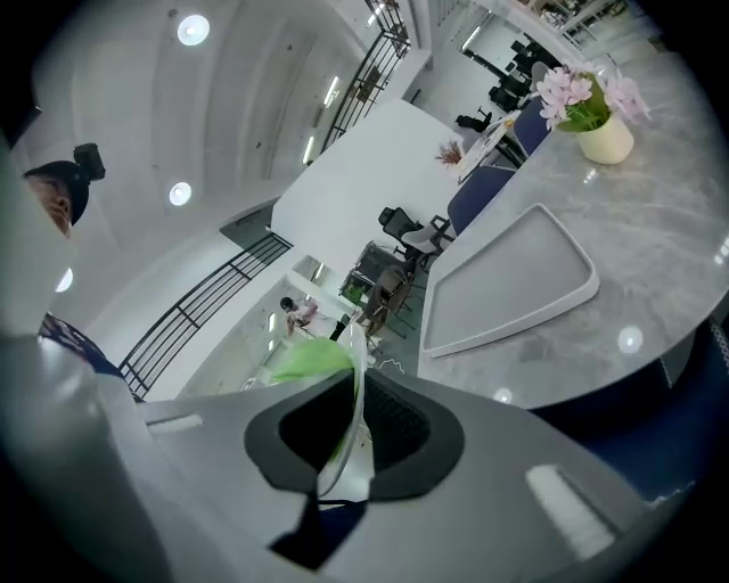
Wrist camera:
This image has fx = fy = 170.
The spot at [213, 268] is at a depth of 3387 millimetres.
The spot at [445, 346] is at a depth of 349 millimetres.
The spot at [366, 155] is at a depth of 2581 millimetres.
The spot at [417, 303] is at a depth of 2475 millimetres.
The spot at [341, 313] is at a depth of 4102 millimetres.
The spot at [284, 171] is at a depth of 6122 millimetres.
